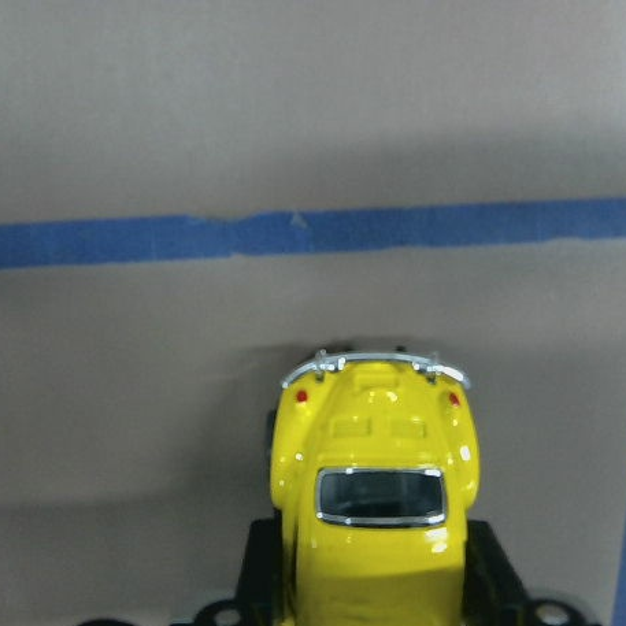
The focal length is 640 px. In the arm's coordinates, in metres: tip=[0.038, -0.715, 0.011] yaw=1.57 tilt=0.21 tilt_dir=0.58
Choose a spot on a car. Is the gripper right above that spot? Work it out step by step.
Car: at (374, 462)
Spot straight below the gripper: (355, 515)
Gap right in the picture ≈ -0.003 m
Gap up in the picture ≈ 0.039 m
Picture right, in the arm's axes = (cos(yaw), sin(yaw)) = (cos(1.57), sin(1.57)) = (0.001, 1.000)
Picture up, in the arm's axes = (-sin(yaw), cos(yaw)) = (-1.000, 0.001)
Move = gap right × picture right + gap up × picture up = -0.003 × (0.001, 1.000) + 0.039 × (-1.000, 0.001) = (-0.039, -0.003) m
Goal = tip + move = (0.038, -0.715) + (-0.039, -0.003) = (-0.001, -0.718) m
Distance to move = √((-0.039)² + (-0.003)²) = 0.039 m
Lined up (within 0.02 m)? 0.039 ≥ 0.02, so no
